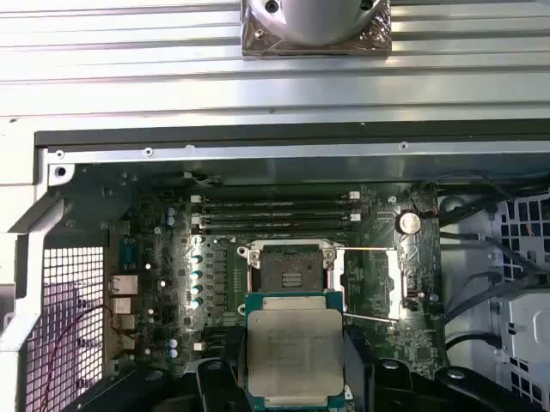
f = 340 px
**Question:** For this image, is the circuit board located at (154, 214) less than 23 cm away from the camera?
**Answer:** no

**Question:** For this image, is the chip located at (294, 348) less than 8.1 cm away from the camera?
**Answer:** no

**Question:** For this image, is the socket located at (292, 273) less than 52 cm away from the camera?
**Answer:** yes

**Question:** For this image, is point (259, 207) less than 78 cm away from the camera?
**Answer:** yes

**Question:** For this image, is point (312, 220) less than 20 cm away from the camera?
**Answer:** no

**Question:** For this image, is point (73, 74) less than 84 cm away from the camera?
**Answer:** yes

